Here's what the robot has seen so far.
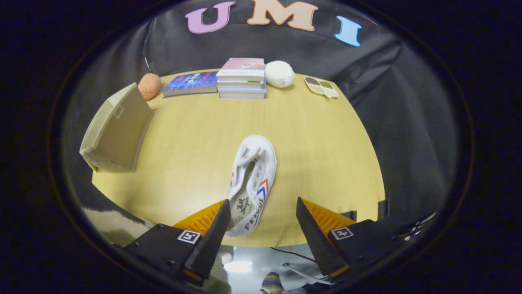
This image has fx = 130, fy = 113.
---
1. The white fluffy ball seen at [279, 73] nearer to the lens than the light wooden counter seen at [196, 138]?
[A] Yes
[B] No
B
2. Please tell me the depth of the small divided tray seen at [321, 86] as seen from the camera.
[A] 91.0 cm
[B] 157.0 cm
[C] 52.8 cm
C
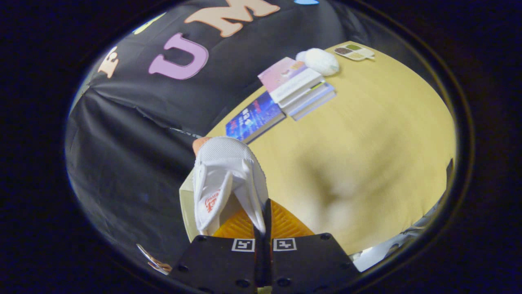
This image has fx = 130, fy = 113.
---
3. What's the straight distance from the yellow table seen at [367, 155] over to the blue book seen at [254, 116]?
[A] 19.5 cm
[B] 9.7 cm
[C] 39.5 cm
C
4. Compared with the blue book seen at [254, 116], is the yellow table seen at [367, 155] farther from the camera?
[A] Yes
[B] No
B
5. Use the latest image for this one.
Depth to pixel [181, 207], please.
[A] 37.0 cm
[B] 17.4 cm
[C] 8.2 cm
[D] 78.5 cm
A
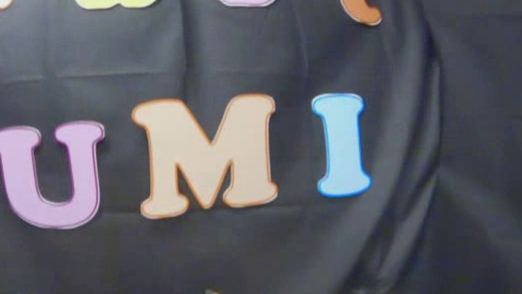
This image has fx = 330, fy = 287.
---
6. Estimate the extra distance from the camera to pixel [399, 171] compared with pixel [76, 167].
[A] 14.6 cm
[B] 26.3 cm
B
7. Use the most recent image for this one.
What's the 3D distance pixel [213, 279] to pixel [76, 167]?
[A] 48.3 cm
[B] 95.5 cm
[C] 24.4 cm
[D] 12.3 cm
A
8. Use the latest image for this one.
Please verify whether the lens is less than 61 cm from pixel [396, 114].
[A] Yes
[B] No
B
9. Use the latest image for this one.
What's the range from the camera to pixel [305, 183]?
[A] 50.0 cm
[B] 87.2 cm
B
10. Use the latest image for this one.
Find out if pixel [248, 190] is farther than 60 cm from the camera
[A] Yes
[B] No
A
